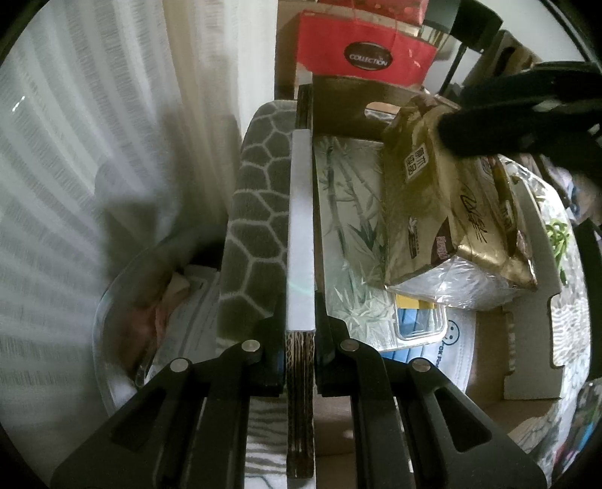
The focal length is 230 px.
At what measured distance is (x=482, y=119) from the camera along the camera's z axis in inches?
2.24

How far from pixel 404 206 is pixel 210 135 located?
9.42 inches

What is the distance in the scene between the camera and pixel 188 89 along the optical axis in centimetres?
19.7

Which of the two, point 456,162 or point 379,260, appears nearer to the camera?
point 456,162

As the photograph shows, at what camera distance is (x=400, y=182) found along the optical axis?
13.7 centimetres

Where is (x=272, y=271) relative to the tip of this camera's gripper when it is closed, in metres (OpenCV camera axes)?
(-0.017, -0.017, 0.009)

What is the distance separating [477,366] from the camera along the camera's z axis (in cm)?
11.5

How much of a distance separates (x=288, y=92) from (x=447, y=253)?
0.57 metres

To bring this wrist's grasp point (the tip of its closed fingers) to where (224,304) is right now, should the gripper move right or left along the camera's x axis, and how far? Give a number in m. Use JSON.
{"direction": "left", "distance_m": 0.045}

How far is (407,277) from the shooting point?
0.11 m

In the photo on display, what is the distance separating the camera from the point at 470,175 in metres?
0.10

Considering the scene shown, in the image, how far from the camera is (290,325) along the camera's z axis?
0.08 meters

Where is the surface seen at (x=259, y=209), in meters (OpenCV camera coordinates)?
(-0.028, -0.023, 0.157)

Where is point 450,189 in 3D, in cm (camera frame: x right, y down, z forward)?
(7.1, -2.5, 9.2)

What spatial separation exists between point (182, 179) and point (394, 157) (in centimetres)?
28.4

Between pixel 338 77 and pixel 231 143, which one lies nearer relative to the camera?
pixel 338 77

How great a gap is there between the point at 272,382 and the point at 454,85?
126.3cm

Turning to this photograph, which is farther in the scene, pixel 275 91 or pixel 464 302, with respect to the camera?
pixel 275 91

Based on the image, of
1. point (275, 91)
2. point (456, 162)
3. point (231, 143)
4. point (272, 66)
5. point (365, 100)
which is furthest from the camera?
point (275, 91)

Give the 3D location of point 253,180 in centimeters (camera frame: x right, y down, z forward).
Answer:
(-3.5, -4.7, 16.8)

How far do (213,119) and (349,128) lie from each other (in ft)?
0.51

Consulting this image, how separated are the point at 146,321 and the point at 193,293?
120 millimetres

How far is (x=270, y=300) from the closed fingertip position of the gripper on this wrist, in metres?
0.02

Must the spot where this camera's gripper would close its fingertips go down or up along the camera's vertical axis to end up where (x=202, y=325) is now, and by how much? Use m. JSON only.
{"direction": "down", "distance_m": 0.115}

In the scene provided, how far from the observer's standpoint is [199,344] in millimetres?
359

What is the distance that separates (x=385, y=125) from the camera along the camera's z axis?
0.17 meters

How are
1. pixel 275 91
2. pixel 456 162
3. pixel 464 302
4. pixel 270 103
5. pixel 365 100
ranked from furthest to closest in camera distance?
pixel 275 91
pixel 270 103
pixel 365 100
pixel 464 302
pixel 456 162
